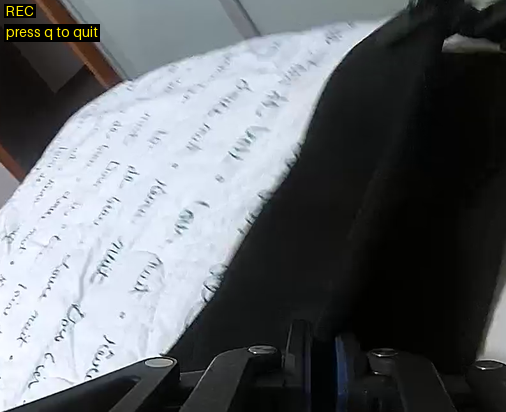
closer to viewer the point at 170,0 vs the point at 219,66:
the point at 219,66
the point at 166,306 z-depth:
26.7 cm
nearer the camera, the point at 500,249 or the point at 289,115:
the point at 500,249
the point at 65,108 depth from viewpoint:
319.0 cm
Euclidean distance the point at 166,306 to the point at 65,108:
328.9 cm
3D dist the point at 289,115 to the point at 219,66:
16.8 cm
